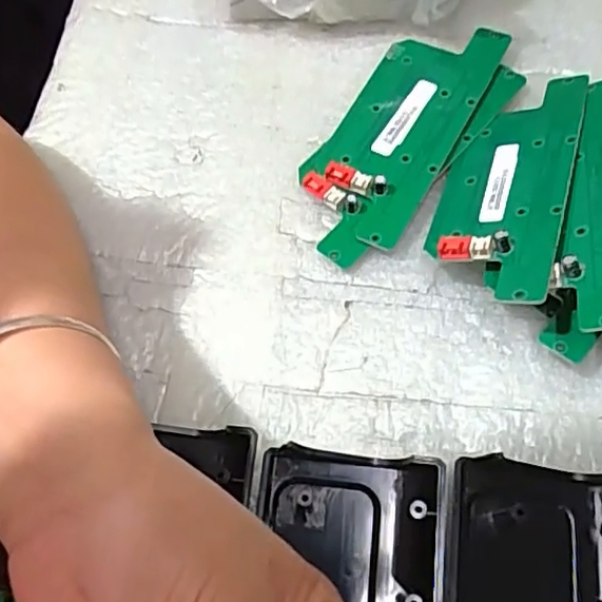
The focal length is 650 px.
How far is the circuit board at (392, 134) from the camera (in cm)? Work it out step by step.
Endpoints: (483, 28), (333, 263)
Real size ≈ 13.6 cm
Size in pixels = √((483 - 333)² + (263 - 28)²) = 279 px
Distance = focal length · real size / size in pixels = 650 · 13.6 / 279 = 31.7 cm
